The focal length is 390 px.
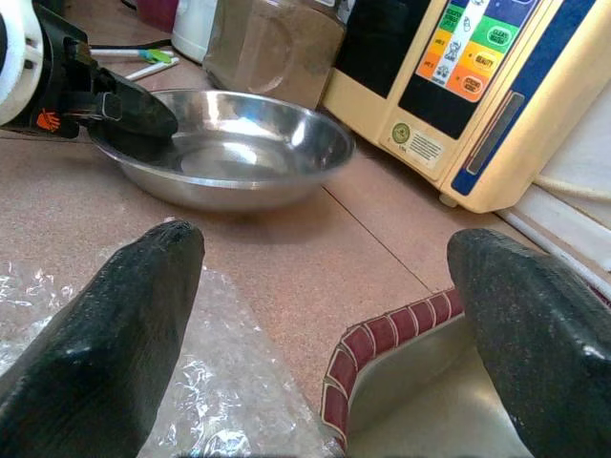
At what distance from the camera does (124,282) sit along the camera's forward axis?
2.57 inches

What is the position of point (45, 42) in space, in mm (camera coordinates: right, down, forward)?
(-120, -82, 173)

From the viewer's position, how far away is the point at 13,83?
163 millimetres

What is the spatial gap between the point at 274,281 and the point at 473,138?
217 mm

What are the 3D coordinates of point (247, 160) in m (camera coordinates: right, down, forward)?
(-0.043, -0.045, 0.286)

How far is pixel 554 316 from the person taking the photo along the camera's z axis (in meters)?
0.061

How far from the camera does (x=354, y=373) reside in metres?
0.175

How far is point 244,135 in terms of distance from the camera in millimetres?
301

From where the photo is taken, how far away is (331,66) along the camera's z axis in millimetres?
409

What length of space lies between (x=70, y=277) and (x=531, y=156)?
1.098 ft

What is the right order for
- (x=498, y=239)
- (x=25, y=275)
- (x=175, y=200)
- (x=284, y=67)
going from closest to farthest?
1. (x=498, y=239)
2. (x=25, y=275)
3. (x=175, y=200)
4. (x=284, y=67)

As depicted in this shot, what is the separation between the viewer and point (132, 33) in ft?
1.629

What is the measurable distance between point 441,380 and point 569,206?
0.778 feet

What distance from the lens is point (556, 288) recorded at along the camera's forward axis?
0.064 m

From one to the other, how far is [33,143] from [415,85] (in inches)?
11.86

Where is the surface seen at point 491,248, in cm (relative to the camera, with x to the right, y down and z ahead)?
(4.1, 0.6, 8.2)

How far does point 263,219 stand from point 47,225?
11.6cm

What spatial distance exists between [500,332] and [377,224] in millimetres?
220

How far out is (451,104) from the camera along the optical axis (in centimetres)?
32.3

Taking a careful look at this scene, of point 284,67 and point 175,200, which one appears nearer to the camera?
point 175,200

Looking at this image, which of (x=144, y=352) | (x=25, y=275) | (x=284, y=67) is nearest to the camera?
(x=144, y=352)

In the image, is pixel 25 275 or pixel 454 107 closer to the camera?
pixel 25 275

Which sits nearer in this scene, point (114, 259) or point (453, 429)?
point (114, 259)
